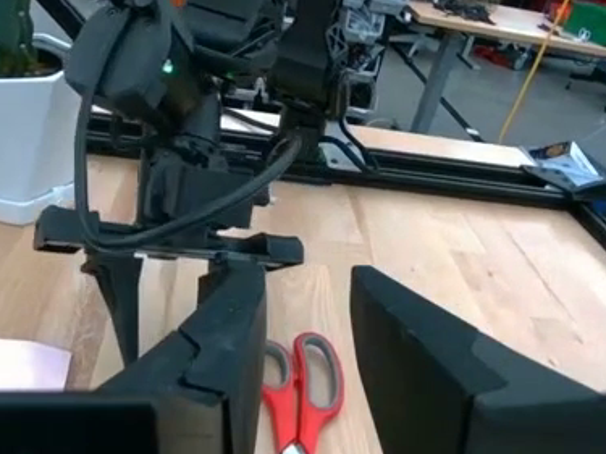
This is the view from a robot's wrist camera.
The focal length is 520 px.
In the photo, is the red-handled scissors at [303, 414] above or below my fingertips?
The red-handled scissors at [303, 414] appears below the fingertips in the photo.

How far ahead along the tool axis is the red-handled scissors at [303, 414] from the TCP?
That'd be 17.8 cm.

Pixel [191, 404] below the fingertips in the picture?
Yes.

